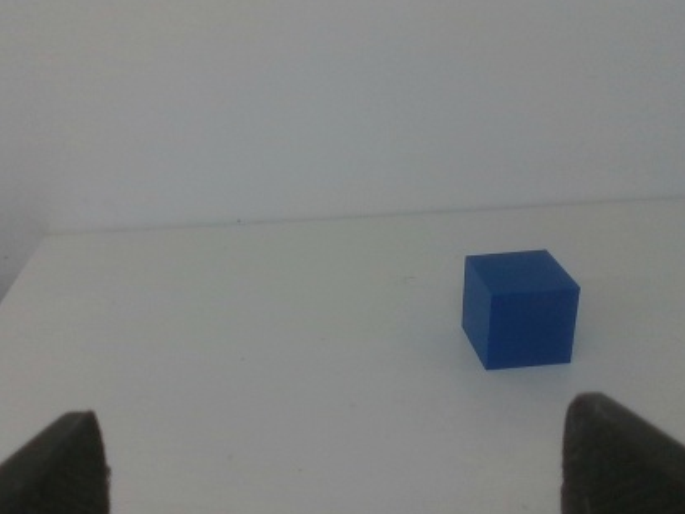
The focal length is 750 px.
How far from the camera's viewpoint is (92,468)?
0.110 metres

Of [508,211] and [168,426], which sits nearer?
[168,426]

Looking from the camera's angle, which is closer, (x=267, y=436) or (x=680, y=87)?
(x=267, y=436)

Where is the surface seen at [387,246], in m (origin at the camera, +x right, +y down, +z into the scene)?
(0.035, -0.009, 0.595)

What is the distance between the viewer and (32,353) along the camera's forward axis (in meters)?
0.469

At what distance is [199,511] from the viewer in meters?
0.349

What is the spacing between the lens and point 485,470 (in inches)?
14.58

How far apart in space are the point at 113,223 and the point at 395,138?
24.4cm

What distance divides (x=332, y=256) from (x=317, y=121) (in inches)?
4.30

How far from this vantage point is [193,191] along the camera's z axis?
2.023 feet

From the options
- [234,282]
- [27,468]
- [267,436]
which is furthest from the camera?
[234,282]

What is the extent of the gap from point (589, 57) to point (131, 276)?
1.296ft

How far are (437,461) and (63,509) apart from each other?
0.975ft

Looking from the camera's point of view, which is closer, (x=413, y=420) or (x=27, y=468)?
(x=27, y=468)

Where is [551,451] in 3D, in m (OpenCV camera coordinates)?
(0.104, 0.097, 0.379)

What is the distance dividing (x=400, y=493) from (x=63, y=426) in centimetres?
27.3

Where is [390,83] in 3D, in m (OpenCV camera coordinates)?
(0.038, -0.136, 0.592)

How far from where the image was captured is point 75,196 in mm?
610

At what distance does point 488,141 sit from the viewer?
2.046ft

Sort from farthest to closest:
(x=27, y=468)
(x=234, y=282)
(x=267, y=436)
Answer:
(x=234, y=282), (x=267, y=436), (x=27, y=468)

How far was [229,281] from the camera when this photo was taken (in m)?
0.549

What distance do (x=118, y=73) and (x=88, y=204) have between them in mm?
113

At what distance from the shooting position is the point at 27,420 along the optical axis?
409 mm
